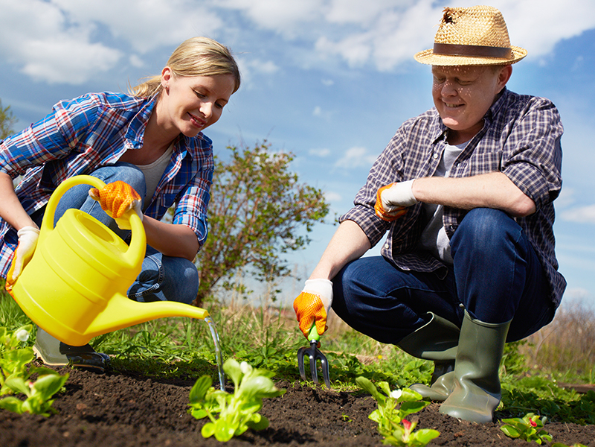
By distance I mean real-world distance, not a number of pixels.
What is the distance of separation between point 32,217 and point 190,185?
0.63 meters

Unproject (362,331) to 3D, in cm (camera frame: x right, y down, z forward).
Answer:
(27, 45, 200)

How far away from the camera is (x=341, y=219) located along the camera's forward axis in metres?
2.03

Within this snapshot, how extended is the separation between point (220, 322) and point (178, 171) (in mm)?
1370

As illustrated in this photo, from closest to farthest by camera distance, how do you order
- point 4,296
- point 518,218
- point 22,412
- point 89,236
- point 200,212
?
point 22,412 → point 89,236 → point 518,218 → point 200,212 → point 4,296

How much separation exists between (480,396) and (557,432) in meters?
0.29

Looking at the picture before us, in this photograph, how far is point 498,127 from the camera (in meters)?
1.85

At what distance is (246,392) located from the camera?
103cm

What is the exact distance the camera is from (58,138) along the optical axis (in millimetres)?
1822

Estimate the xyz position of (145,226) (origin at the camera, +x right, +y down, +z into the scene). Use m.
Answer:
(-0.54, 0.01, 1.70)

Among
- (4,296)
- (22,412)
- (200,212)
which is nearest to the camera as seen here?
(22,412)

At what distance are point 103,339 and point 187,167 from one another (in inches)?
33.8

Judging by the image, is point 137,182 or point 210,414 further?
point 137,182

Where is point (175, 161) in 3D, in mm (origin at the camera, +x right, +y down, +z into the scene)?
(-538, -273, 2109)

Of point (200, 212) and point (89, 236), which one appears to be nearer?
point (89, 236)

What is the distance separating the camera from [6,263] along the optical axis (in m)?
1.85

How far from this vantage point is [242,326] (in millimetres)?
3123

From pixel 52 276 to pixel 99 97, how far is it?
92 centimetres

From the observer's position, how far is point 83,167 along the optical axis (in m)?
1.91

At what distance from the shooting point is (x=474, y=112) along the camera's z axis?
71.2 inches

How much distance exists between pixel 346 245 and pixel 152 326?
1747 millimetres

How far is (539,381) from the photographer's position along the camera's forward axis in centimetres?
293

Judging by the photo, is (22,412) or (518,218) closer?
(22,412)
